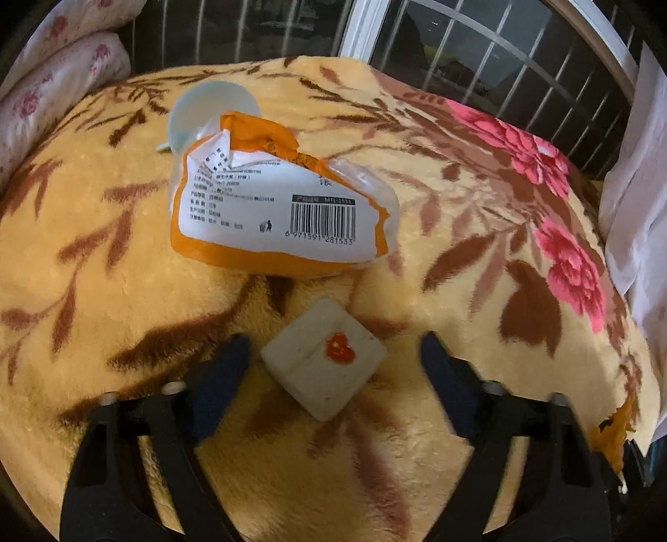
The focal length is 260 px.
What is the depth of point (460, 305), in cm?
15.2
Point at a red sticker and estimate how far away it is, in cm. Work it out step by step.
Location: (340, 350)
Edge pixels: (331, 336), (346, 364)
Apparent size = √((346 - 331)² + (364 - 336)²) = 32 px
Actual size ≈ 1.1 cm
Depth = focal length × actual size / apparent size = 260 × 1.1 / 32 = 8.9 cm
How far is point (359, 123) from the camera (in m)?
0.239
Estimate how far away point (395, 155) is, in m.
0.221
